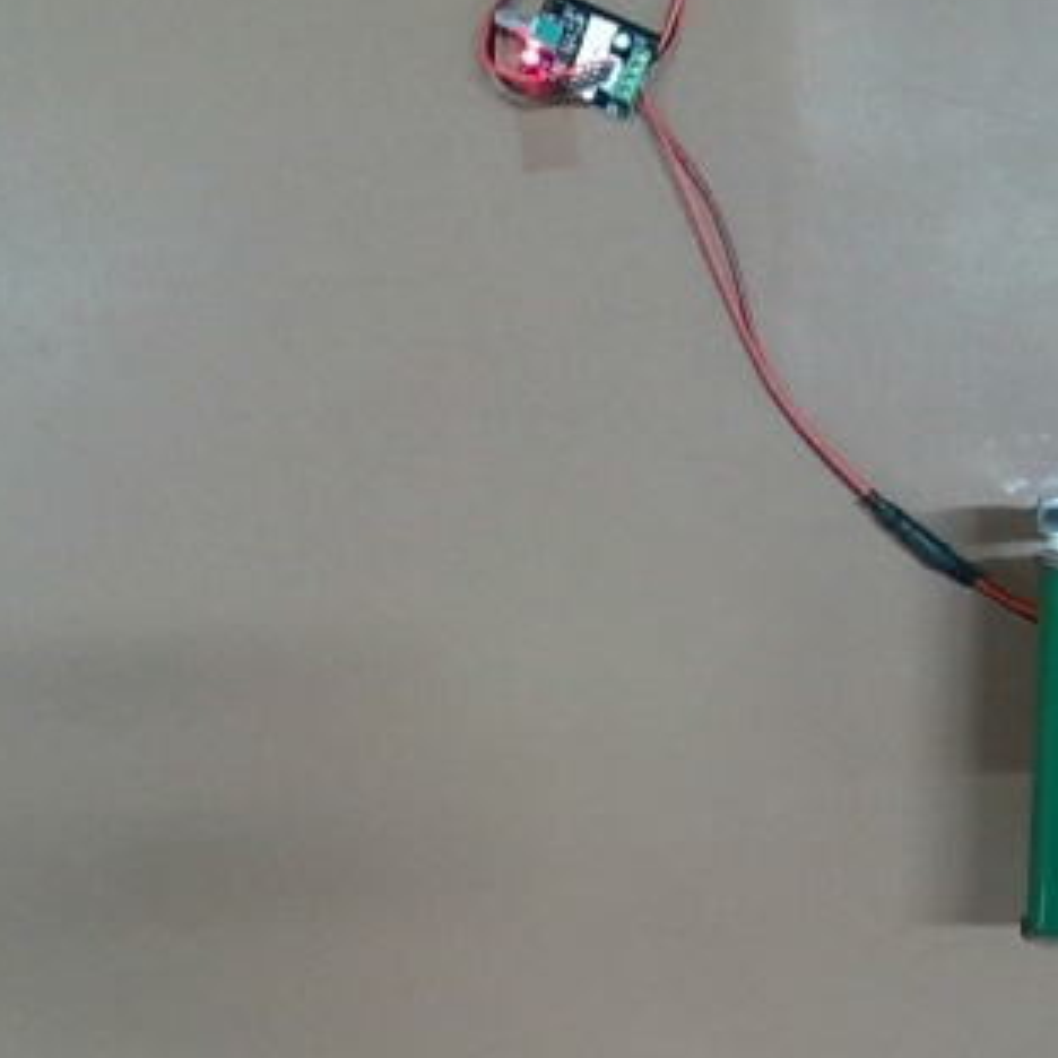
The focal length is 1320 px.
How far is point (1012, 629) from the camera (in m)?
0.57
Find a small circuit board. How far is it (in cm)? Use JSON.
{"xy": [601, 55], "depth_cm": 52.4}
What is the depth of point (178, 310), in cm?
56.4
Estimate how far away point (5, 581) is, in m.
0.59
